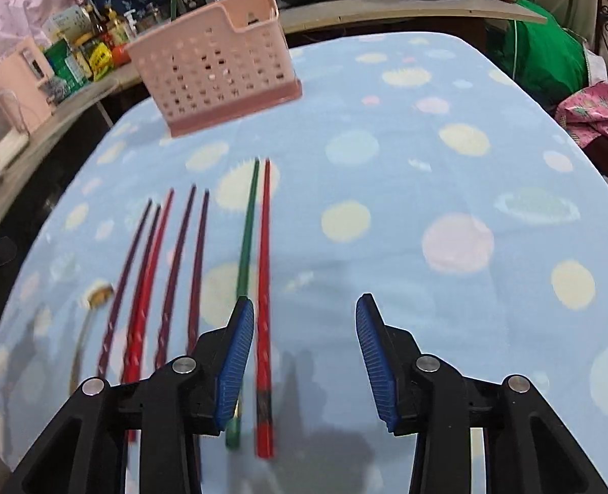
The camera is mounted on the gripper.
The depth at the surface at x=271, y=285 is 20.5 cm.
The depth at the surface at x=136, y=90 is 70.7 cm.
The depth at the surface at x=290, y=347 is 17.7 cm.
The depth at the surface at x=225, y=353 is 8.6 cm.
The depth at the surface at x=140, y=106 is 53.9 cm.
The depth at the surface at x=307, y=41 is 55.3 cm.
The surface at x=347, y=185 lies at roughly 24.1 cm from the camera.
The distance from the surface at x=136, y=90 to the surface at x=347, y=185 is 78.6 cm.
